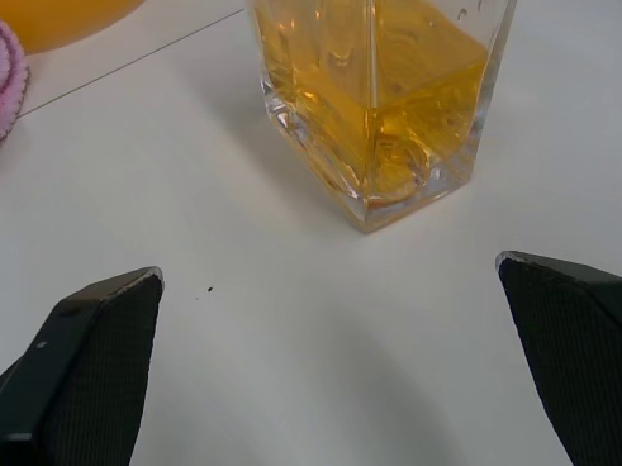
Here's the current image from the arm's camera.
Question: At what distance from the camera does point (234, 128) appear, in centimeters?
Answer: 23.5cm

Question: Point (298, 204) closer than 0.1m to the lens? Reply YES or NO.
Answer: NO

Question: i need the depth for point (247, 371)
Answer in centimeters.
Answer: 16.2cm

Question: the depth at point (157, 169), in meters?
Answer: 0.224m

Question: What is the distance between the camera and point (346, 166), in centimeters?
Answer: 18.4cm

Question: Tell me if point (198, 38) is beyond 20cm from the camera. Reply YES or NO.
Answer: YES

